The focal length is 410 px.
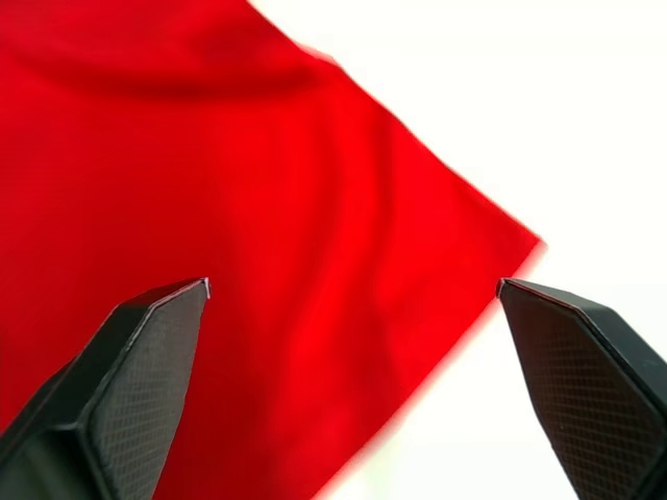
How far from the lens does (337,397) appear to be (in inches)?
5.94

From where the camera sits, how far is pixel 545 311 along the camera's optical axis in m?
0.081

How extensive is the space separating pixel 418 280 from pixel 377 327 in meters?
0.027

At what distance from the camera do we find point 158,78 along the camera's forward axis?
0.635ft

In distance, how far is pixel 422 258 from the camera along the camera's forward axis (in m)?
0.174

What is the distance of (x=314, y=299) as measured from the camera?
163mm

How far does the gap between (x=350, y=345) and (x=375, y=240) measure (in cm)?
4.5

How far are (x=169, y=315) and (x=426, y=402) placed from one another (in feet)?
0.362

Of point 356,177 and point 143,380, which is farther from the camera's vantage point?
point 356,177

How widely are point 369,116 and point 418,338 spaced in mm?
106

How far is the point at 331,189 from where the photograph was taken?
18.0 cm

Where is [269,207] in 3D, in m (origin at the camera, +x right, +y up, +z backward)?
(-0.028, 0.017, -0.175)

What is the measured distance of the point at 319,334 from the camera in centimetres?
15.8

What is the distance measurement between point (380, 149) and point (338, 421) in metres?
0.118

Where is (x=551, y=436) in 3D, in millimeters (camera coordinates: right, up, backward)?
(42, -37, -79)

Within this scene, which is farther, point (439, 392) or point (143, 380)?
point (439, 392)

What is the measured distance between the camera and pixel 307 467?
5.58 inches

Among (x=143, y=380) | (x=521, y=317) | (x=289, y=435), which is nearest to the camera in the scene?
(x=143, y=380)

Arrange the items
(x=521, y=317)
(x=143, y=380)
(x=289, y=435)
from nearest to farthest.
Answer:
(x=143, y=380) < (x=521, y=317) < (x=289, y=435)

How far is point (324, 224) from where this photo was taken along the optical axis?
174 millimetres

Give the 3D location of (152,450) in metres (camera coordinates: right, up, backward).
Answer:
(-0.031, -0.035, -0.069)

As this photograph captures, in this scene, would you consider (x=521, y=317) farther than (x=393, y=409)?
No

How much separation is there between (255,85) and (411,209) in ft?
0.316
